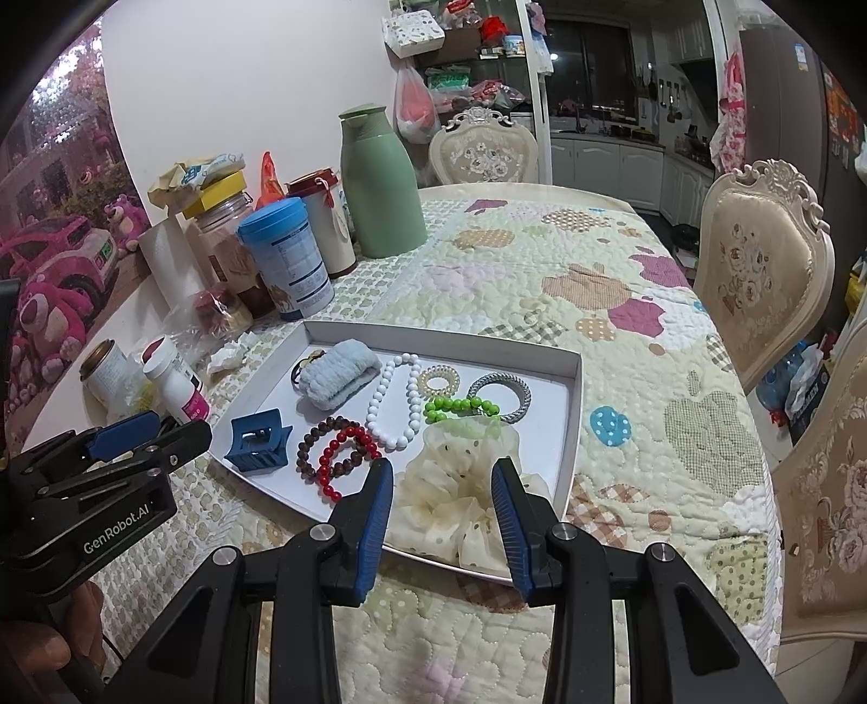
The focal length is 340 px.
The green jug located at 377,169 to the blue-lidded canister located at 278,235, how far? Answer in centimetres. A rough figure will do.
roughly 21 cm
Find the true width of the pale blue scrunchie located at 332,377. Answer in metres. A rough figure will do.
roughly 0.05 m
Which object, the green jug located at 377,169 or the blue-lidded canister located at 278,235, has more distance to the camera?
the green jug
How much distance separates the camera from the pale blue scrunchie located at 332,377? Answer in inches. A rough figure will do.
roughly 13 in
